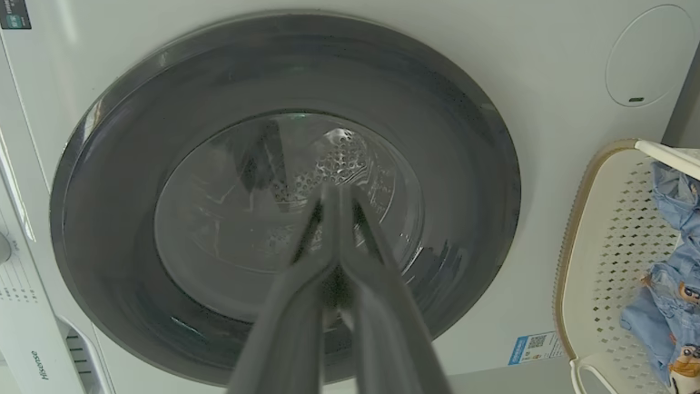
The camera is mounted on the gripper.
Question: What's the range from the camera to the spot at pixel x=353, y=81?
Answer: Its depth is about 0.372 m.

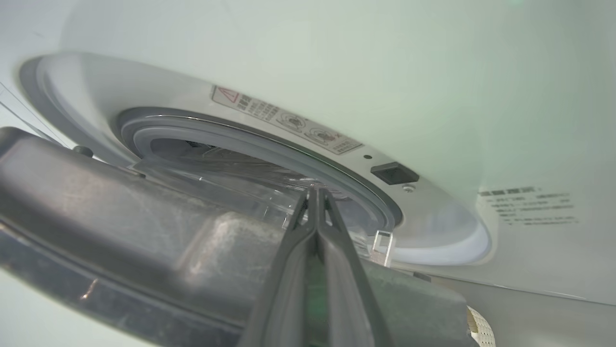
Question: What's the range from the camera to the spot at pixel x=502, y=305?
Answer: Its depth is about 0.392 m.

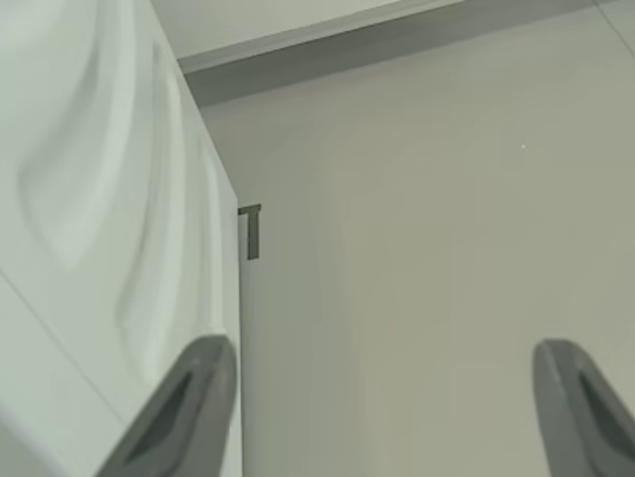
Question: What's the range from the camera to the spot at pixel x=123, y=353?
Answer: Its depth is about 0.378 m.

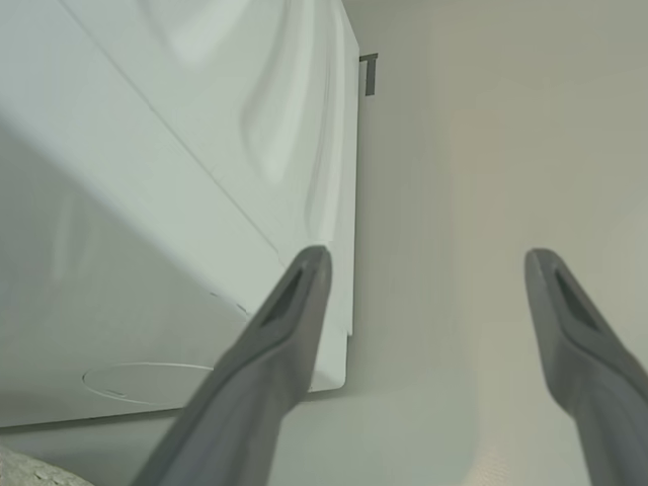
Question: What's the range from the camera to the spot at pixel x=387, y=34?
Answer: Its depth is about 0.644 m.

